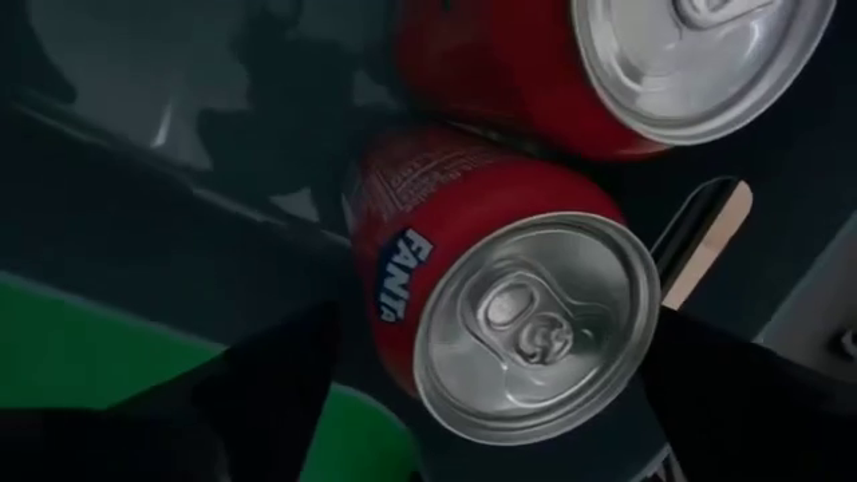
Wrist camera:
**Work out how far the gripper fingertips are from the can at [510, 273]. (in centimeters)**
2.9

